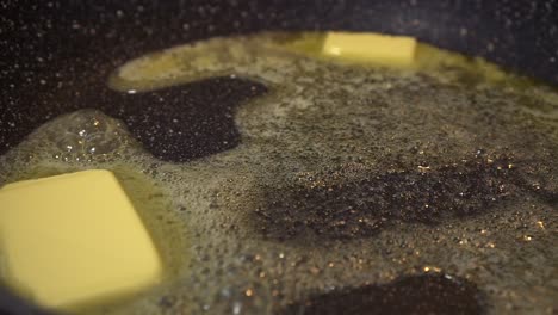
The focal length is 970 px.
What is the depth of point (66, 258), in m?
0.32
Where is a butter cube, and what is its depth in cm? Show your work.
Location: (371, 48)
Edge pixels: (323, 44), (414, 51)
Size in pixels = sqrt((414 - 323)**2 + (51 - 44)**2) = 91 px
Real size ~ 4.0 cm
Distance from the camera = focal length * real size / size in pixels = 970 * 4.0 / 91 = 42.6 cm
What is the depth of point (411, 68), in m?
0.42
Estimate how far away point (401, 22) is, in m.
0.45
